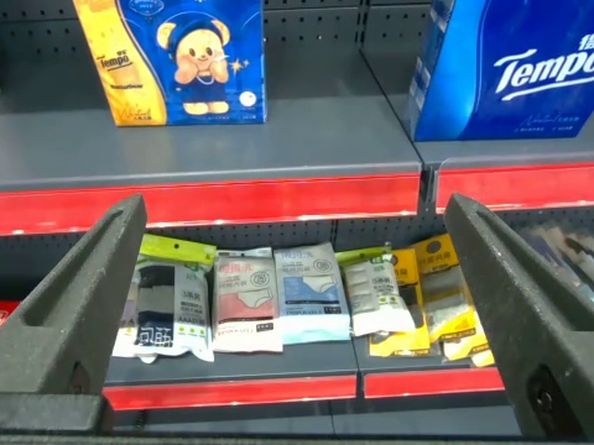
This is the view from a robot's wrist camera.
point (x=462, y=333) depth: 0.777 m.
camera depth of point (x=45, y=37): 0.534 m.
distance from camera to point (x=155, y=145): 0.398 m.
distance between point (x=42, y=41) and point (x=465, y=94): 0.557 m.
